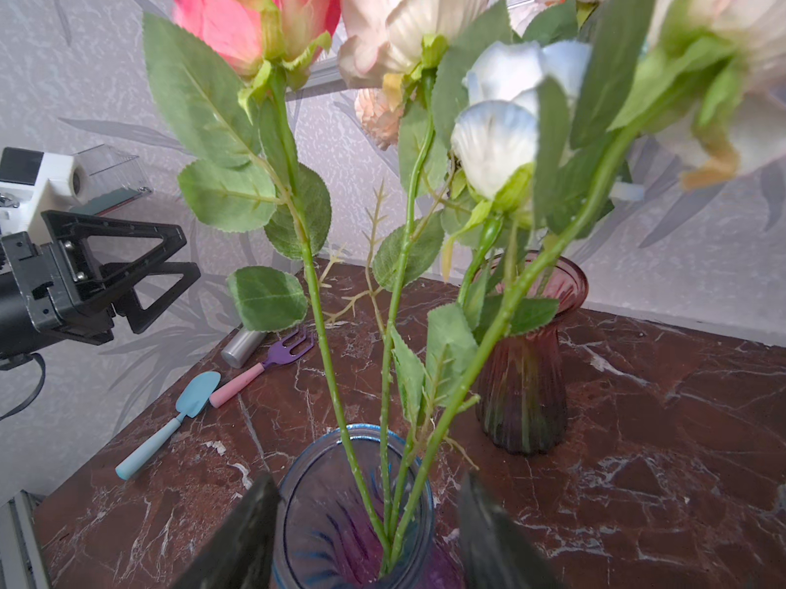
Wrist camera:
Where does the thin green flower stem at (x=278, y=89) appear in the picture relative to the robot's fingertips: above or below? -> above
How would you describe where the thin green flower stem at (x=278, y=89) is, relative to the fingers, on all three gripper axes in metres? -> left 0.043 metres, up 0.100 metres, forward 0.121 metres
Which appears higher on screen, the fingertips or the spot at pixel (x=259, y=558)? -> the fingertips
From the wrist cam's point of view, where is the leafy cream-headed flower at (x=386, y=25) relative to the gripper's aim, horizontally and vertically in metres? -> right 0.009 metres, up 0.126 metres
